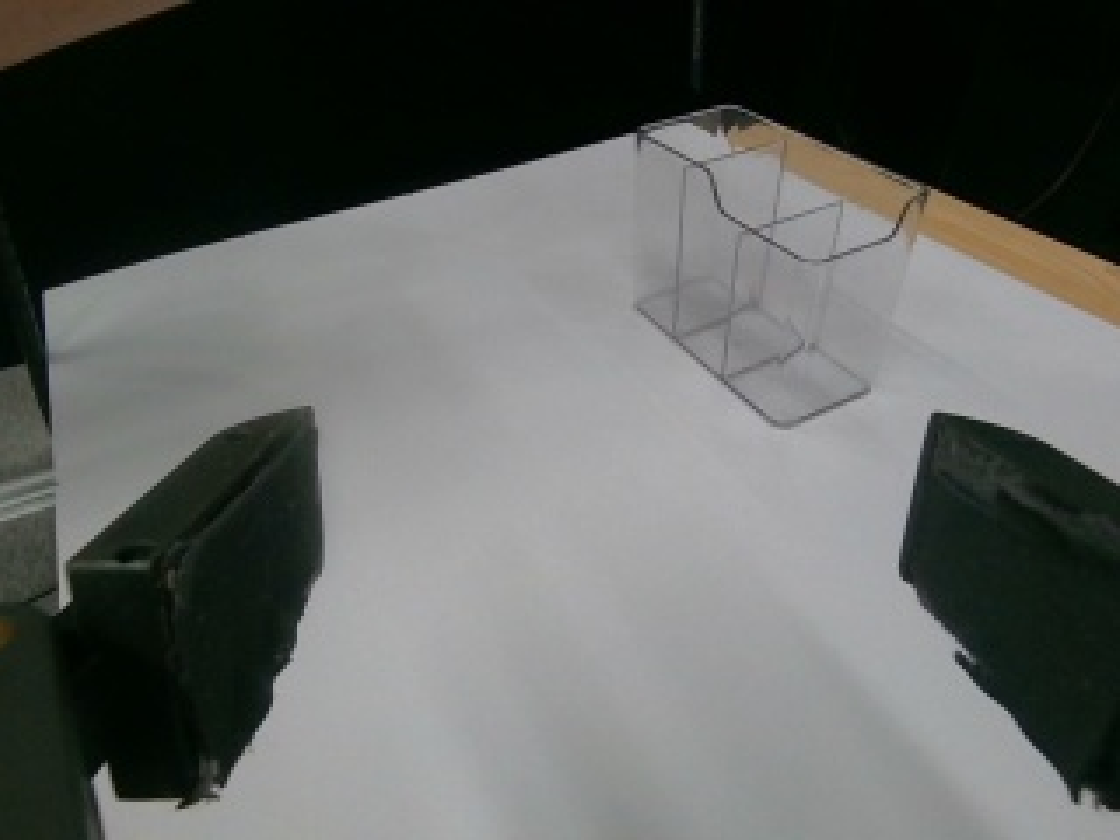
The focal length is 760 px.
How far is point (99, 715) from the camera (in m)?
0.066
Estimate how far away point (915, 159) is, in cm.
150.5
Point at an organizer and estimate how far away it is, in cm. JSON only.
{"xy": [775, 264], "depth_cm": 30.7}
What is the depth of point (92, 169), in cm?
110.4
